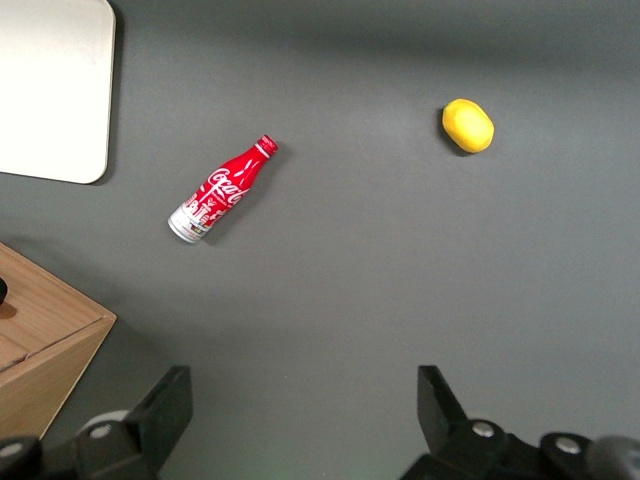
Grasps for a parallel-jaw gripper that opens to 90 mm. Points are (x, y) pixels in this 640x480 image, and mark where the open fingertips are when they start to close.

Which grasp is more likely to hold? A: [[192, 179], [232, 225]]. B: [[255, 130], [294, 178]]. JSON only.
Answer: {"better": "A", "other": "off_balance"}

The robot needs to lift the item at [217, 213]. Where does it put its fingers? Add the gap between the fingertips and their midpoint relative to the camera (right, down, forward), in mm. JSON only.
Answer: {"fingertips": [[209, 170], [244, 206]], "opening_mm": 73, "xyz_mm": [-144, -77, 572]}

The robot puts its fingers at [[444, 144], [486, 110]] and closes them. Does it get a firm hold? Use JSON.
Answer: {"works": true}

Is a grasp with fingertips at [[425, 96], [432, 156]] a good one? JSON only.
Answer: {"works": false, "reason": "misses"}

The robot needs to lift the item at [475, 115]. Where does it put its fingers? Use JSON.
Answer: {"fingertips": [[447, 147], [483, 105]]}

